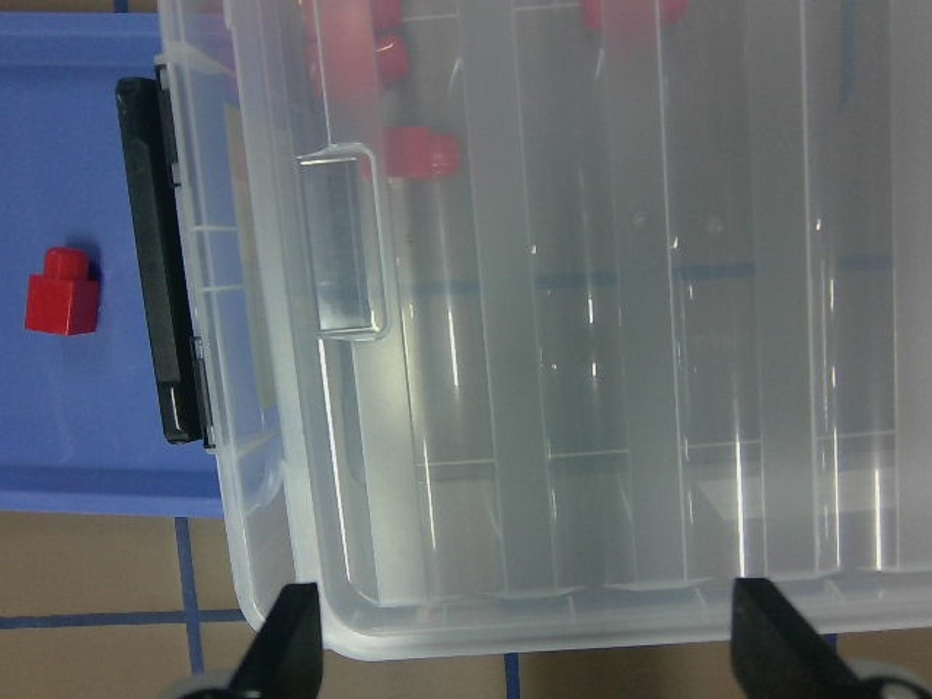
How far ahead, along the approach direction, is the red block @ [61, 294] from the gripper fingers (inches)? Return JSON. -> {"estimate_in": 11.7}
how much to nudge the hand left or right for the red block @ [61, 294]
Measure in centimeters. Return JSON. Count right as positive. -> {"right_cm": -28.7}
